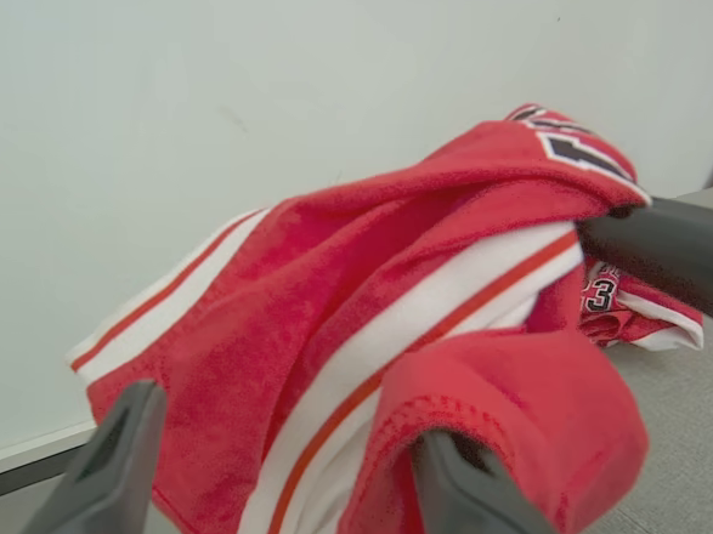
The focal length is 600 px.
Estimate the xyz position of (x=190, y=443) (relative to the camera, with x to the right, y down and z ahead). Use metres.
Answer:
(-0.041, 0.044, 0.139)

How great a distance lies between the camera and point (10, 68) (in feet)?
1.630

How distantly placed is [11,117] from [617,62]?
99.0 centimetres

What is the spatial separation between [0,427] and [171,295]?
2.031 ft

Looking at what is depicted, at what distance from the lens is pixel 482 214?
0.143 meters

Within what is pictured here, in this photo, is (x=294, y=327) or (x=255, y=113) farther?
(x=255, y=113)

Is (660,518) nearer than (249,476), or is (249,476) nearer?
(249,476)

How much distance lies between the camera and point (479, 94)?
3.035 feet

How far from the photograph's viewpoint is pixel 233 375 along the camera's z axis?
14.1cm

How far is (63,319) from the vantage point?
0.624m

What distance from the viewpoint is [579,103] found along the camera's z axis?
1.109 m

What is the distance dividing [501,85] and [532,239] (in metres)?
0.862

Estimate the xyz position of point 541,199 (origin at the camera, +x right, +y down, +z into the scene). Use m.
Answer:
(0.042, -0.015, 0.146)

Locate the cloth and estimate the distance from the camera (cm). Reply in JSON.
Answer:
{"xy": [366, 299], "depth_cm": 14.1}

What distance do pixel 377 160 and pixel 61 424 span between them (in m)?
0.542

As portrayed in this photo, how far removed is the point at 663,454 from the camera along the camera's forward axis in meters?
0.432

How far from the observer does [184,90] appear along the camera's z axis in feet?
2.022

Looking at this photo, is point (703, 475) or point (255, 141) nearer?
point (703, 475)
